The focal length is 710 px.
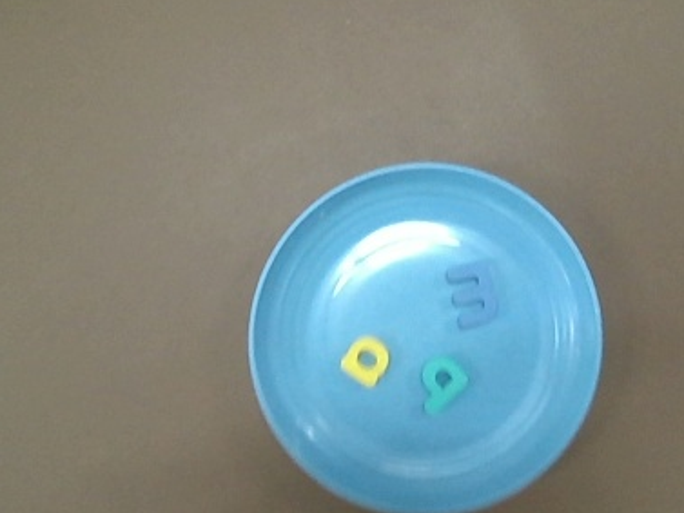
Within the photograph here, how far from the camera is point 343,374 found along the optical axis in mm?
406

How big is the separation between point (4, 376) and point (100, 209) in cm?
11.3

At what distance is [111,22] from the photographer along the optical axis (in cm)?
42.5

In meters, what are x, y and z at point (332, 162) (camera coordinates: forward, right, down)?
(0.418, -0.005, -0.055)

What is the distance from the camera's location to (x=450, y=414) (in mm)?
403

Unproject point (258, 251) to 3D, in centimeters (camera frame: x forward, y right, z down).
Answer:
(41.8, -4.9, -0.3)

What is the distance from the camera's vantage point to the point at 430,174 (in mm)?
395

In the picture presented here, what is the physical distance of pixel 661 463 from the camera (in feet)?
1.32

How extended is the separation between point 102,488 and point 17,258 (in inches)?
5.69

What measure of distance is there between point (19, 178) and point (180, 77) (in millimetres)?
112

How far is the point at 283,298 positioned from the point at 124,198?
0.367ft

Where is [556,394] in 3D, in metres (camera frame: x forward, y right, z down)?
(0.395, 0.123, 0.079)

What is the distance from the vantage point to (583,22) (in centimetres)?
41.6

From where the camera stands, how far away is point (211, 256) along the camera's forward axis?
0.42m

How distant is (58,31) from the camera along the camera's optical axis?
426 millimetres

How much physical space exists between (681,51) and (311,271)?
0.839 ft

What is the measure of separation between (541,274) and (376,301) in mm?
97

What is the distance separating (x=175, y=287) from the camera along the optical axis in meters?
0.42
